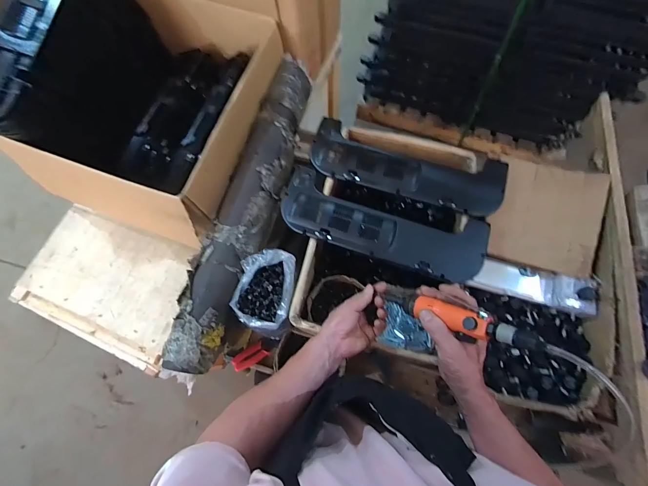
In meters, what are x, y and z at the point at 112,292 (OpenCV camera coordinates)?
(-0.609, 0.141, 0.946)

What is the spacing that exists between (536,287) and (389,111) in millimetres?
1328

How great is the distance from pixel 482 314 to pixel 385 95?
1.59 meters

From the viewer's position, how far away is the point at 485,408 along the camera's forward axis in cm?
47.4

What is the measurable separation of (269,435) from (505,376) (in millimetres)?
547

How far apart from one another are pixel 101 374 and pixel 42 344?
1.195 ft

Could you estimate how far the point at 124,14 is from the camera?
865mm

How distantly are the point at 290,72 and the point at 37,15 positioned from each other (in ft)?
1.88

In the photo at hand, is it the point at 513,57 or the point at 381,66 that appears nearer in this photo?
the point at 513,57

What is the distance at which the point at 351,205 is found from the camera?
30.74 inches

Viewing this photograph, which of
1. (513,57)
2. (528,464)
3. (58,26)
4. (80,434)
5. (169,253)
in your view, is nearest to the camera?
(528,464)

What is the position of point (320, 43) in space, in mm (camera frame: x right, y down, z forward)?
(-10, -646, 1063)

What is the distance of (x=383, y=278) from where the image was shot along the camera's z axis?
87.7cm

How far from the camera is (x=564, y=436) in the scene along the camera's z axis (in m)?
0.78

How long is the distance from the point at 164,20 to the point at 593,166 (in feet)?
4.27

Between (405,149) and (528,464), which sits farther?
(405,149)

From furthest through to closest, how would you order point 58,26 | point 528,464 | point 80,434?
point 80,434 → point 58,26 → point 528,464

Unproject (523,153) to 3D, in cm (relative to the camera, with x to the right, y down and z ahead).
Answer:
(105.5, -47.0, 173.5)

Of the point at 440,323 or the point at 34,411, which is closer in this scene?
the point at 440,323

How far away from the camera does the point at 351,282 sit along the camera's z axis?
84.5 cm

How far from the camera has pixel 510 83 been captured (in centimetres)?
155.0

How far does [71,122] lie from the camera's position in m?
0.82

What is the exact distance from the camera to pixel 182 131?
39.06 inches
